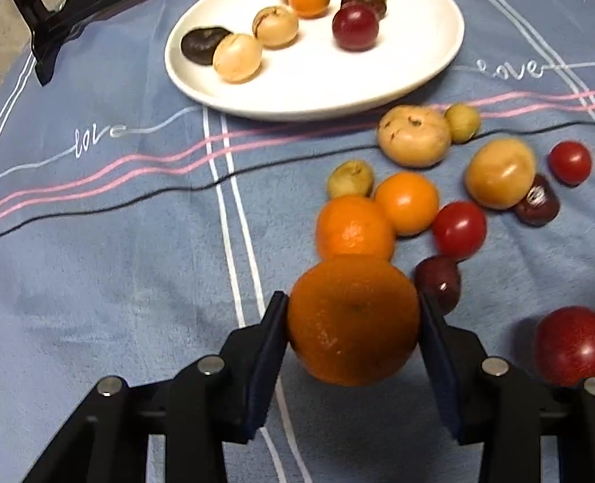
Q: In this picture, how far from the camera is the surface at (169,104) (m)?
A: around 0.265 m
Q: Need depth of the surface at (371,273) from the camera. In m, please.
A: around 0.107 m
Q: Report the point-to-point distance between the surface at (368,149) and the surface at (371,273). In m, please.
A: around 0.137 m
Q: How far into the scene is the surface at (233,311), counting from the camera (m)?
A: around 0.196 m
Q: depth from camera for the surface at (358,87)
In m, please.
A: around 0.237 m
Q: Tell me the distance from the camera to the surface at (266,32). In m, please.
A: around 0.251 m
Q: If I'm looking through this camera, how far away is the surface at (368,149) (m)?
A: around 0.222 m
